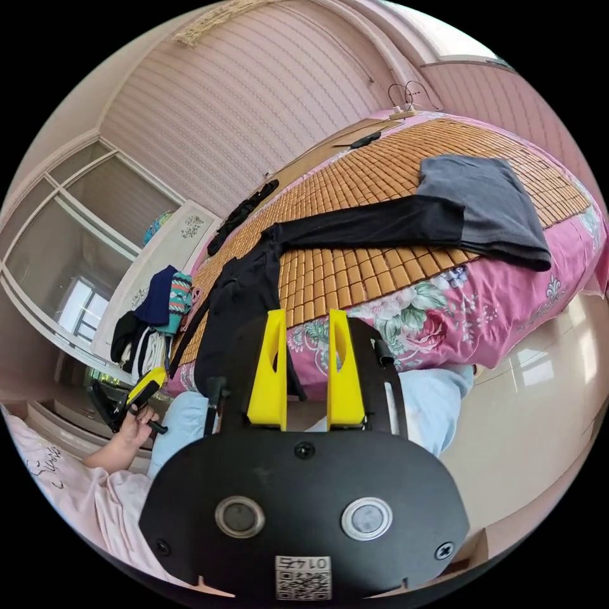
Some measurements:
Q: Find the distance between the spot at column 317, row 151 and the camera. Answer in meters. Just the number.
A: 1.051
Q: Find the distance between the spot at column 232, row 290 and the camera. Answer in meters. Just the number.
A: 0.548
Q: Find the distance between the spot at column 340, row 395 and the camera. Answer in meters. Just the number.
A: 0.065
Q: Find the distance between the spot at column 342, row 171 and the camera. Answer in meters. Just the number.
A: 0.550
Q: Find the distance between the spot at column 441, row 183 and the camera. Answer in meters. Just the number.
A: 0.213
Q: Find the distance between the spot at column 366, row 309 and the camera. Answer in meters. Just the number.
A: 0.252
